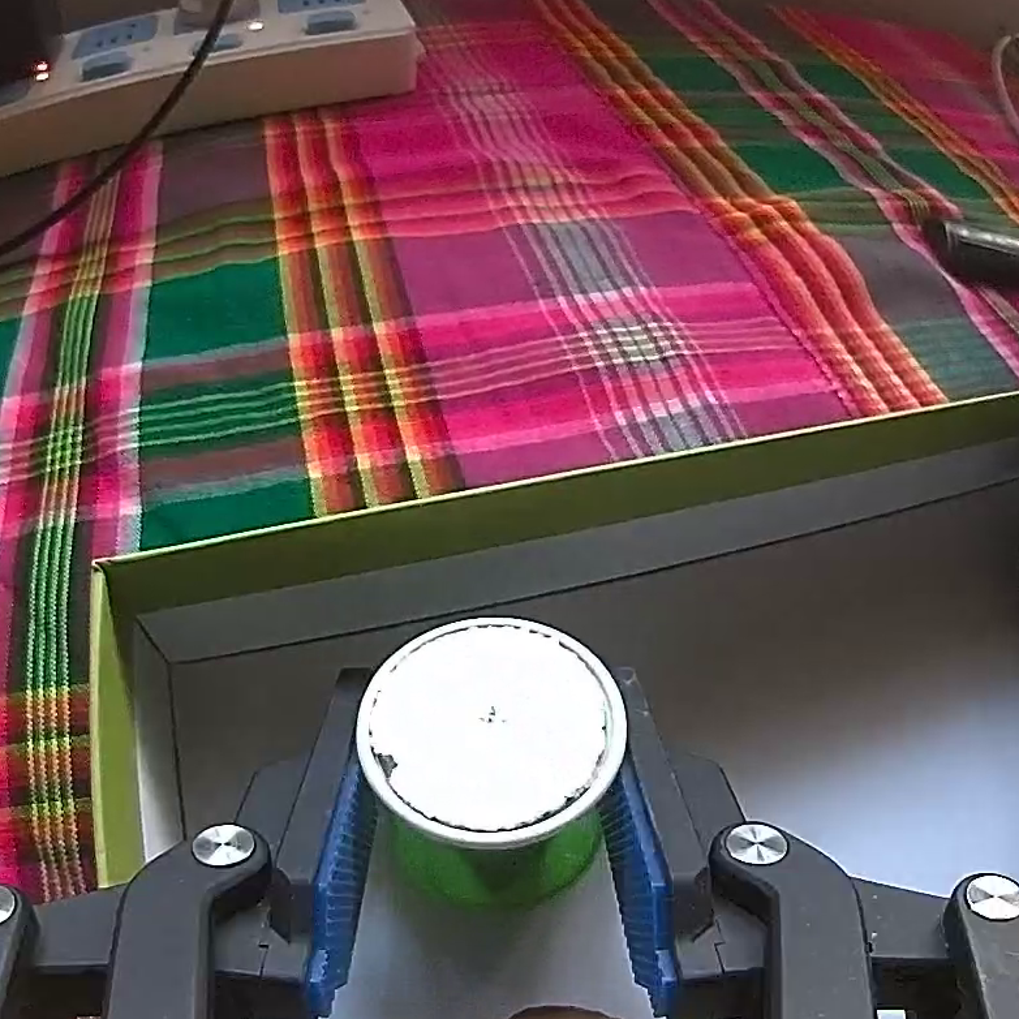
| the green cup width estimate | 3.2 centimetres |
| camera range to the green cup | 9.4 centimetres |
| direct distance the box @ (618, 502)–the green cup @ (494, 762) | 4.9 centimetres |
| the box z distance from camera | 12.7 centimetres |
